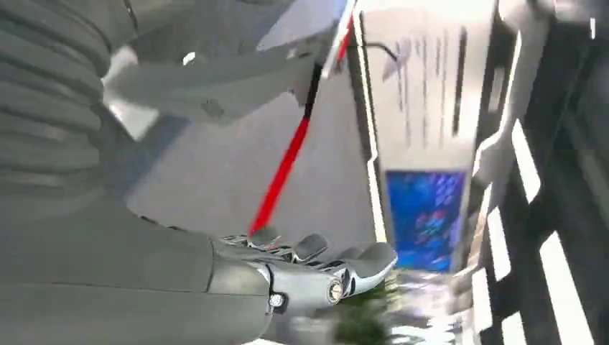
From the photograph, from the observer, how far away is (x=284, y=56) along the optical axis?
1.02 m

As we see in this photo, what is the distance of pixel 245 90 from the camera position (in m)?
1.05

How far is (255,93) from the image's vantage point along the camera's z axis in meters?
1.06
